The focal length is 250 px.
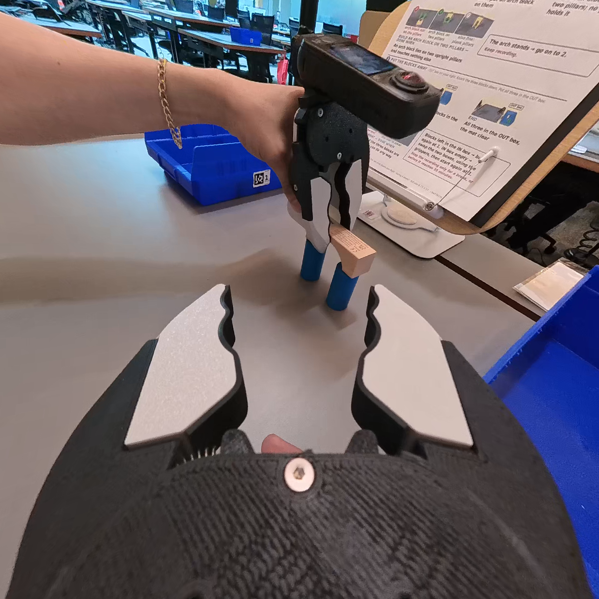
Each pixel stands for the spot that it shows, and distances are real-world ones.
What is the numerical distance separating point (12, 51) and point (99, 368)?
0.257m

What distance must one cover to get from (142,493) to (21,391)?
0.917 feet

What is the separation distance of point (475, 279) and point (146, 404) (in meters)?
0.490

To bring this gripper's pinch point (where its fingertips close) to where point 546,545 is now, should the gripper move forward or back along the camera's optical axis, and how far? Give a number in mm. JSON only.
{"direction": "back", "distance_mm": 101}

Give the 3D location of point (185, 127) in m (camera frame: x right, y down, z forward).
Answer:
(-0.239, -0.362, 0.528)

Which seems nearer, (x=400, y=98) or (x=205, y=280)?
(x=400, y=98)

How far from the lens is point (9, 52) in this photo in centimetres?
18.5

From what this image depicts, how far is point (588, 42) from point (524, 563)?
461 mm

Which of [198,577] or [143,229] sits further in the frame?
[143,229]

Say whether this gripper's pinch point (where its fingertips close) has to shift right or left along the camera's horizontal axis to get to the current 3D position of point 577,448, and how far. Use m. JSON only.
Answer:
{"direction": "right", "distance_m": 0.272}

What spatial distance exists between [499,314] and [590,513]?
23.0 centimetres

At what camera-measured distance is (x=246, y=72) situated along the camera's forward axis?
10.438 ft

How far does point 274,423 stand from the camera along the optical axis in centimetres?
23.0

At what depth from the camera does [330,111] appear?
21.4 cm

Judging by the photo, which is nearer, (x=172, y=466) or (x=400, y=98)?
(x=172, y=466)

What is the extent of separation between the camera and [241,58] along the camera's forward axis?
11.726 ft

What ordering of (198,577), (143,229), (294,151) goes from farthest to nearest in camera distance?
(143,229) → (294,151) → (198,577)

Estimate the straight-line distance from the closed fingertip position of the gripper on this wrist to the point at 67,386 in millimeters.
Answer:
243

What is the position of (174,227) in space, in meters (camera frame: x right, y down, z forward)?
(-0.205, -0.118, 0.411)

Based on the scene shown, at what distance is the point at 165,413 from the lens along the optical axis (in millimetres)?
65

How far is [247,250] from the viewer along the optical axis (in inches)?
15.54

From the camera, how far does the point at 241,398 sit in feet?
0.239

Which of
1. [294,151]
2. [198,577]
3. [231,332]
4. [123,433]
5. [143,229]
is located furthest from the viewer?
[143,229]

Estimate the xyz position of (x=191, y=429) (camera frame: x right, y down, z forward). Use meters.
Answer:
(-0.026, 0.032, 0.062)

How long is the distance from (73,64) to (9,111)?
0.215ft

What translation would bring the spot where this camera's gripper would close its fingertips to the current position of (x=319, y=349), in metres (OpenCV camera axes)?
(0.023, 0.065, 0.145)

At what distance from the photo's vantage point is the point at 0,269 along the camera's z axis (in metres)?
0.308
